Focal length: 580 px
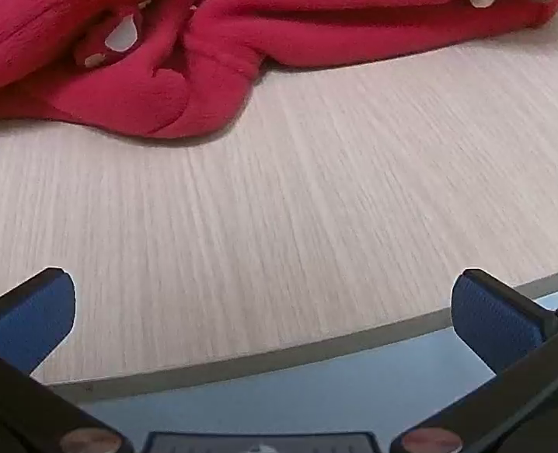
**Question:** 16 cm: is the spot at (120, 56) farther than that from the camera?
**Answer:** Yes

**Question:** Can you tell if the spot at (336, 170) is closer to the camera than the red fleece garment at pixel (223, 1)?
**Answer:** Yes

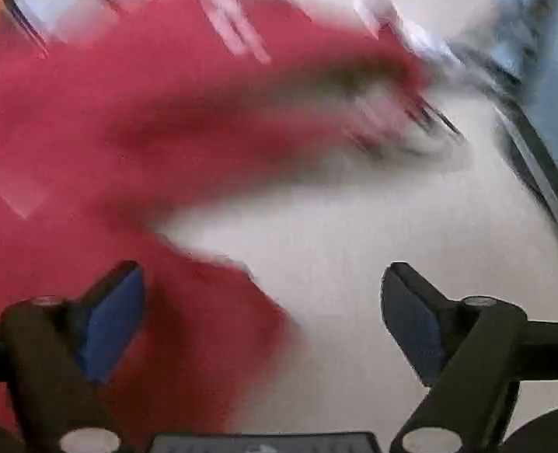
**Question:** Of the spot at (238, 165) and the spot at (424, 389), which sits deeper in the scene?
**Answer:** spot at (238, 165)

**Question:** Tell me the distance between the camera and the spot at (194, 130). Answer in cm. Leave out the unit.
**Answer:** 28.2

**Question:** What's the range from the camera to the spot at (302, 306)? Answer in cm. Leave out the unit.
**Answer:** 28.7

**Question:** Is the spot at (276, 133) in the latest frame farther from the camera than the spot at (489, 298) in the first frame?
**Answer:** Yes

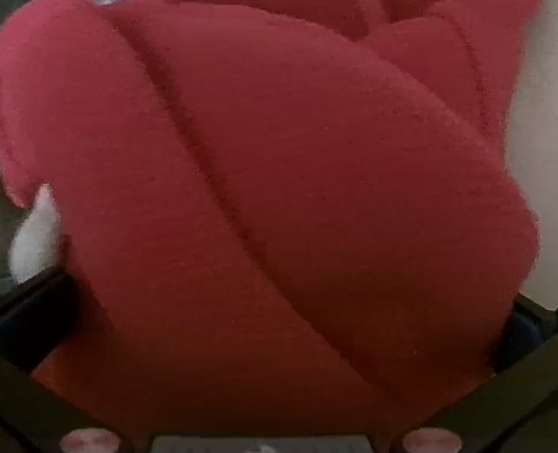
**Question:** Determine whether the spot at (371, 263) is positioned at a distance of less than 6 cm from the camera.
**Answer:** No

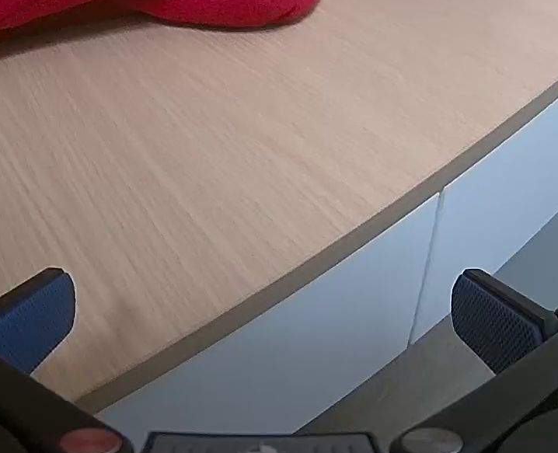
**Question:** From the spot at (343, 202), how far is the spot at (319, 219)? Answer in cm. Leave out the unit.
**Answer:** 1.2

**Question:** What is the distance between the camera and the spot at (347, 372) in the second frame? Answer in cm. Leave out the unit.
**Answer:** 26.3

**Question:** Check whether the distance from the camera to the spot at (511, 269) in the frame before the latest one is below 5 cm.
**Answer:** No

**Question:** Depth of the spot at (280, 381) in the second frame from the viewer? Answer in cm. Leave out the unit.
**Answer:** 25.4

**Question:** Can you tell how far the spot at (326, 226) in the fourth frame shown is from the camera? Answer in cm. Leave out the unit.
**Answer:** 21.3

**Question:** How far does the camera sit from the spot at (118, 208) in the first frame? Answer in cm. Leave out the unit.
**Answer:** 27.3

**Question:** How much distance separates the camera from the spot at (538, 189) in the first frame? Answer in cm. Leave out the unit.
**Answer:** 26.2

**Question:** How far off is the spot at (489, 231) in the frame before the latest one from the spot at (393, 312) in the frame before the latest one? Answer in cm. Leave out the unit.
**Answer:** 2.2

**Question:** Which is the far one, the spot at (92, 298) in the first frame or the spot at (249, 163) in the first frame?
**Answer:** spot at (249, 163) in the first frame

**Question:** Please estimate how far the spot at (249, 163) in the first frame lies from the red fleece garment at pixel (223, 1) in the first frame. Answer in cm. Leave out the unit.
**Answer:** 11.2

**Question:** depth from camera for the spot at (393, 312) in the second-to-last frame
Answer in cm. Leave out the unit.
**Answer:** 10.0

